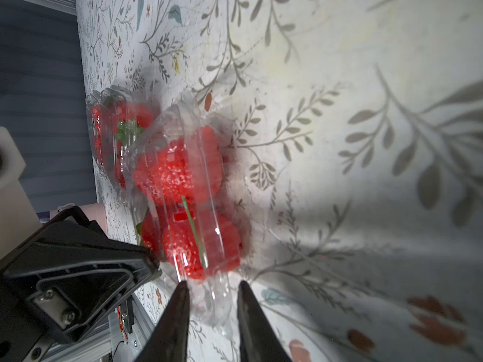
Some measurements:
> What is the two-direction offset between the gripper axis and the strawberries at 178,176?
Left by 0.019 meters, up by 0.040 meters.
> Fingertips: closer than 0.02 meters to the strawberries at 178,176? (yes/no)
No.
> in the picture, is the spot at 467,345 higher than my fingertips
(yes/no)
No.
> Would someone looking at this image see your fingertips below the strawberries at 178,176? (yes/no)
Yes.
